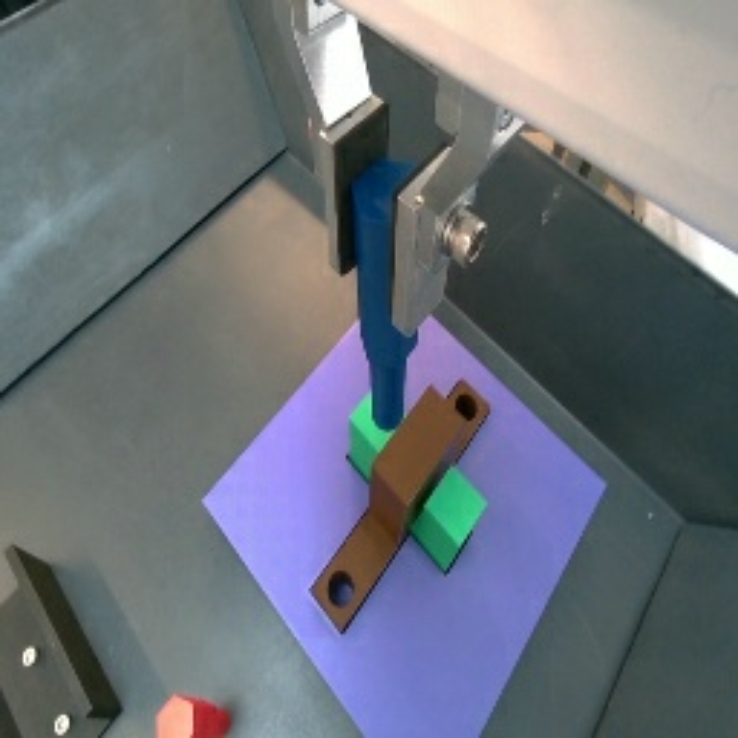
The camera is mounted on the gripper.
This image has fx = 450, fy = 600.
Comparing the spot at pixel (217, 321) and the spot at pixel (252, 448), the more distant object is the spot at pixel (217, 321).
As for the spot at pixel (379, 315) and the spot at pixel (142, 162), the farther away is the spot at pixel (142, 162).
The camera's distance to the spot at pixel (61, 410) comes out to 44cm.
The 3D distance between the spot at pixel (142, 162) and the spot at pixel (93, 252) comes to 9cm.
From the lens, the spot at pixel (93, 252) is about 48cm away.
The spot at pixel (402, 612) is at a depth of 32cm.
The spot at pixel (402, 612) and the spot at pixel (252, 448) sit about 15cm from each other.
